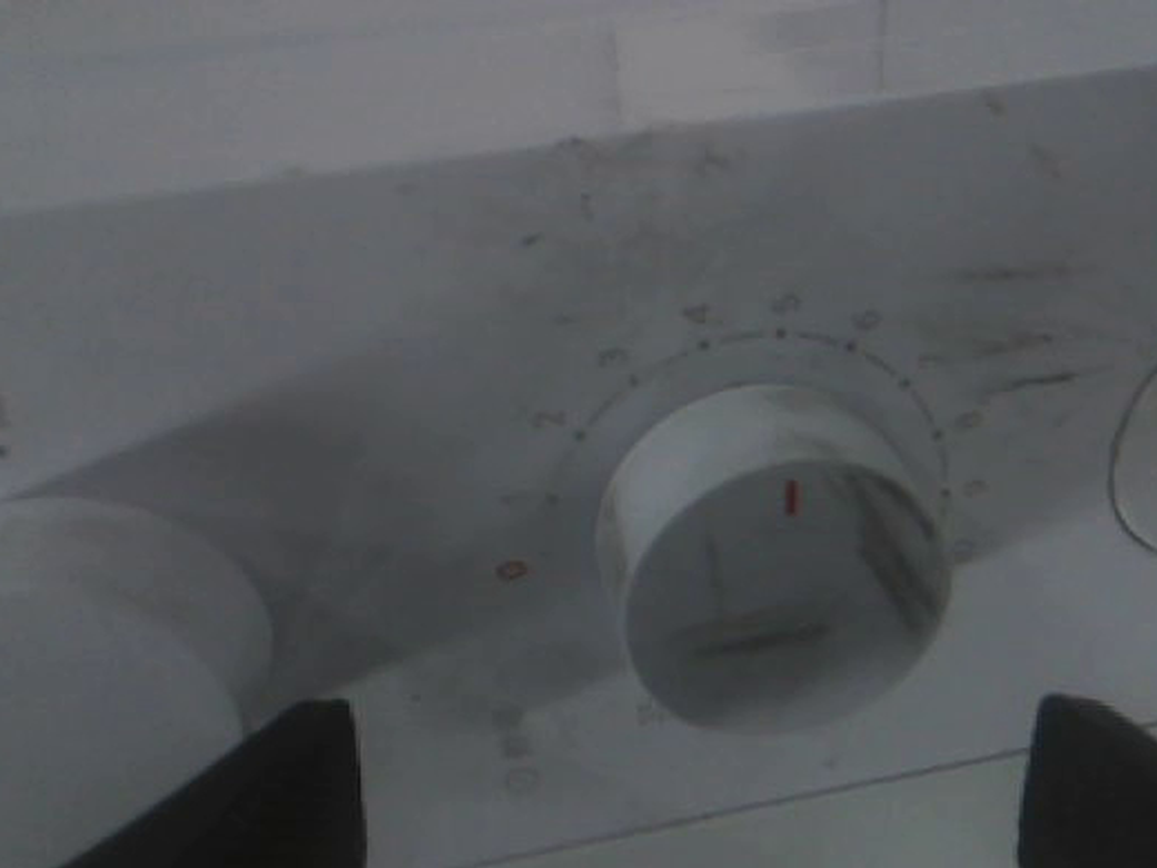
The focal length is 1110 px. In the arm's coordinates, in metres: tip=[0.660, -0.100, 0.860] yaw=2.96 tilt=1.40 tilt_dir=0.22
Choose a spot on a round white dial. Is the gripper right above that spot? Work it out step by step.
Round white dial: pixel (770, 557)
Where the gripper would land: (774, 765)
Offset right in the image ≈ -0.010 m
Offset up in the image ≈ 0.023 m
Image right, in the arm's axes = (cos(yaw), sin(yaw)) = (cos(2.96), sin(2.96)) = (-0.984, 0.181)
Image up, in the arm's axes = (-sin(yaw), cos(yaw)) = (-0.181, -0.984)
Move = offset right × image right + offset up × image up = -0.010 × (-0.984, 0.181) + 0.023 × (-0.181, -0.984) = (0.006, -0.024) m
Goal = tip + move = (0.660, -0.100) + (0.006, -0.024) = (0.666, -0.124) m
Distance to move = √(0.006² + (-0.024)²) = 0.025 m
Lined up (within 0.02 m)? 0.025 ≥ 0.02, so no
